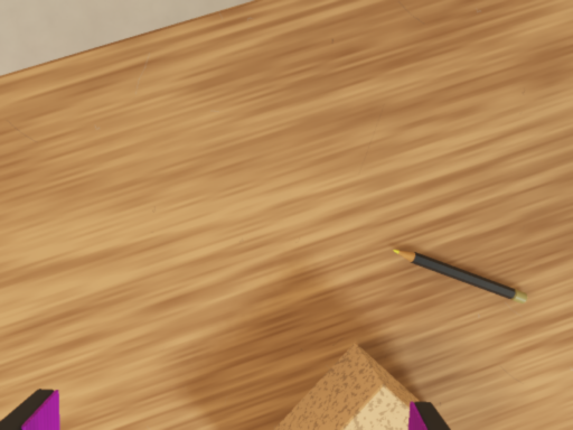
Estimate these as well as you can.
Prompt: Can you tell how far the spot at [551, 365] is from the camera? (in centimeters)
Response: 30.7 cm

Prompt: The pencil at pixel [463, 276] — depth? (in centimeters)
Response: 29.0 cm

Prompt: At what distance from the camera does the spot at [116, 355] appear? (in centimeters)
Response: 28.2 cm

Prompt: Where along the depth axis is the spot at [251, 292], counting from the camera? (in centimeters)
Response: 28.6 cm

Prompt: How far from the camera would you say the spot at [395, 280] is? (in centimeters)
Response: 29.4 cm

Prompt: What's the as-the-crow-flies distance from the pencil at pixel [463, 276] to the spot at [458, 249]? (in centimeters)
Response: 1.7 cm

Prompt: Range to the spot at [536, 368]? (in centimeters)
Response: 30.7 cm

